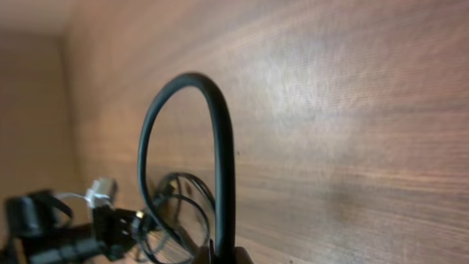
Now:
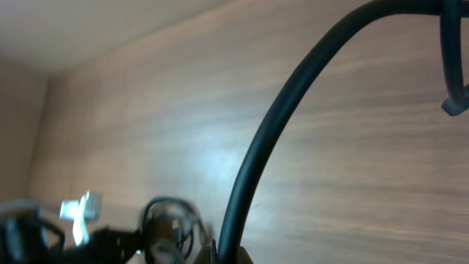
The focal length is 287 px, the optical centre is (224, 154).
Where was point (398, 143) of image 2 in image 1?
[411, 30]
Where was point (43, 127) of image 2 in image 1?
[68, 91]
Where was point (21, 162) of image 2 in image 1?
[61, 128]
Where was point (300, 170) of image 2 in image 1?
[277, 101]
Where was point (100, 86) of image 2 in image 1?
[90, 36]
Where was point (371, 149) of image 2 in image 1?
[368, 51]
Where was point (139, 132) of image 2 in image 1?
[127, 80]
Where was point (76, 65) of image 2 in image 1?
[70, 18]
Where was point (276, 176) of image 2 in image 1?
[252, 112]
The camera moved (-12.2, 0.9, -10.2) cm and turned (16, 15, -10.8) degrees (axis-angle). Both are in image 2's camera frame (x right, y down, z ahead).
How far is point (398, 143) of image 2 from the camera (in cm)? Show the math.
Match in image 1: (411, 30)
Lens distortion: small
Corrected for the turn = (411, 30) rotated by (-16, -15, 10.8) degrees = (320, 150)
Disparity in x = 320 - 398 = -78 px
Pixels from centre = 320 - 224 = 96 px
Depth = (focal length * move right - pixels from centre * move ahead) / disparity = (287 * (-12.2) - 96 * (-10.2)) / (-78) = (-3501.4 - (-979.2)) / (-78) = -2522.2 / (-78) = 32.3 cm
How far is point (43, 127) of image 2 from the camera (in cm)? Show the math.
Match in image 1: (68, 91)
Lens distortion: small
Corrected for the turn = (68, 91) rotated by (-16, -15, 10.8) degrees = (-28, 128)
Disparity in x = -28 - 43 = -71 px
Pixels from centre = -28 - 224 = -252 px
Depth = (focal length * move right - pixels from centre * move ahead) / disparity = (287 * (-12.2) - (-252) * (-10.2)) / (-71) = (-3501.4 - 2570.4) / (-71) = -6071.8 / (-71) = 85.5 cm
